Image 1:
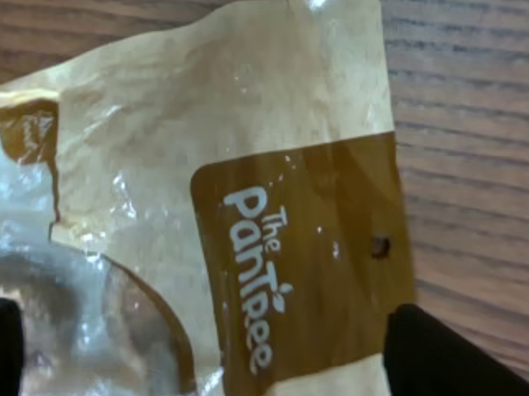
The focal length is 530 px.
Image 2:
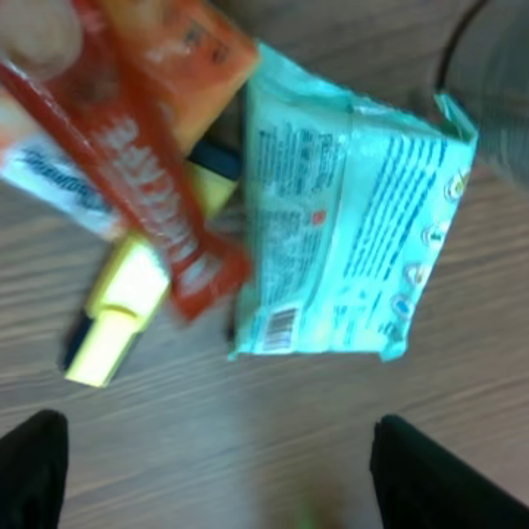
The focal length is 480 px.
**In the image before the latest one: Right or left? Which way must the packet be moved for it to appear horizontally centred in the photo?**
right

